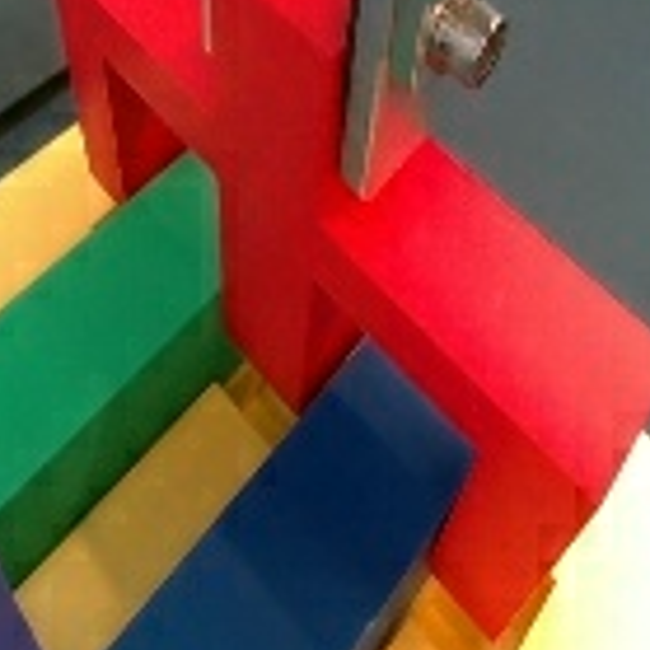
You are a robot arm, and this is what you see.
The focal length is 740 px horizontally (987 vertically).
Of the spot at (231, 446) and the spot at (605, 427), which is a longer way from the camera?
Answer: the spot at (231, 446)
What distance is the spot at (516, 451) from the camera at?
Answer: about 13.1 cm
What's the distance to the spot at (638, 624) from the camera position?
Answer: about 19.6 cm
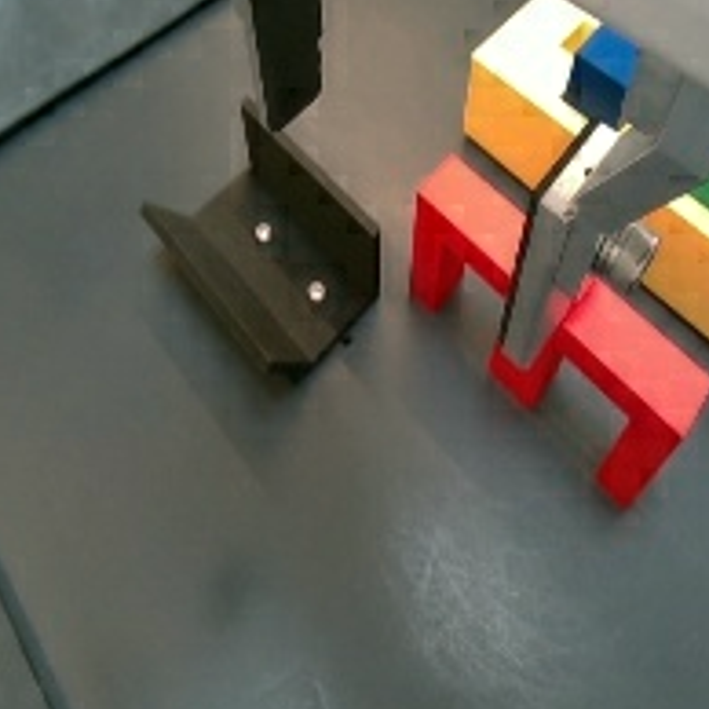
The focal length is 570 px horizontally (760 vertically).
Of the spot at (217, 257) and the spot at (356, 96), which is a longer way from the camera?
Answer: the spot at (356, 96)
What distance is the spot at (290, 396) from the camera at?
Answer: about 33.1 cm
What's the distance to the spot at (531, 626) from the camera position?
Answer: about 27.8 cm
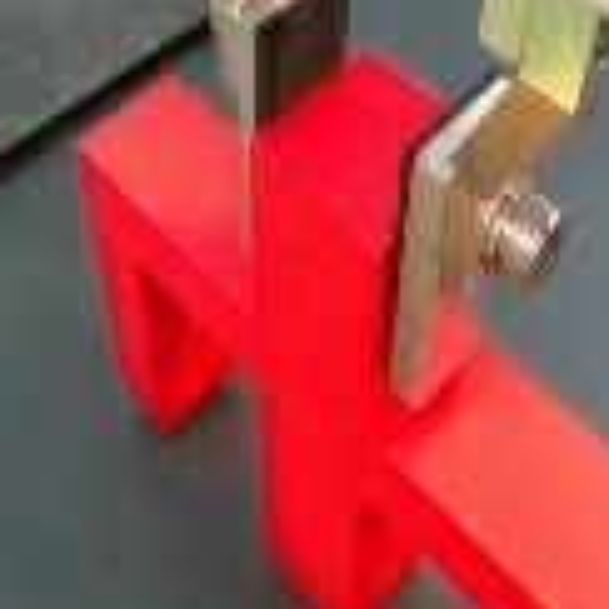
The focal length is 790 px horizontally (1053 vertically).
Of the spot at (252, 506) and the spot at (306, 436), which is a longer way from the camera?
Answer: the spot at (252, 506)
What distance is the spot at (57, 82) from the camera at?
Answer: about 31.4 cm
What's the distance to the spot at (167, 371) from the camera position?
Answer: about 22.8 cm
